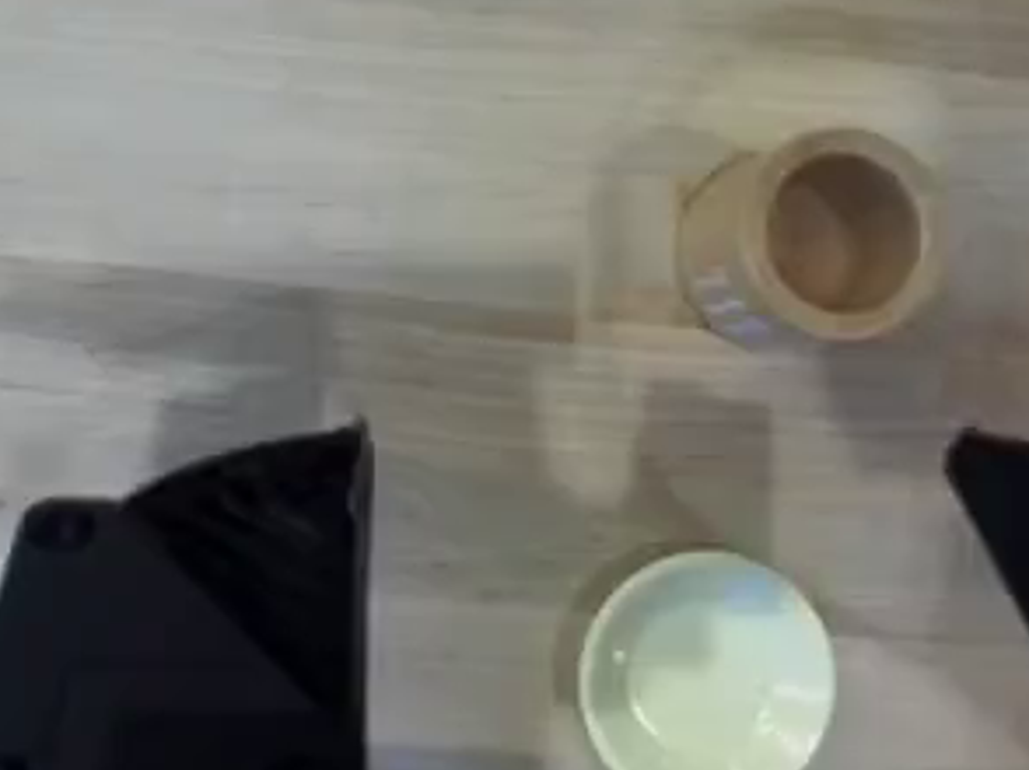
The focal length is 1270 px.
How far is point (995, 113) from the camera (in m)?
0.409
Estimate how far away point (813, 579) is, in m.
0.401
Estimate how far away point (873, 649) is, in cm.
40.2
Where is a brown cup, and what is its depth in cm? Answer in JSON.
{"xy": [803, 232], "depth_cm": 38.8}
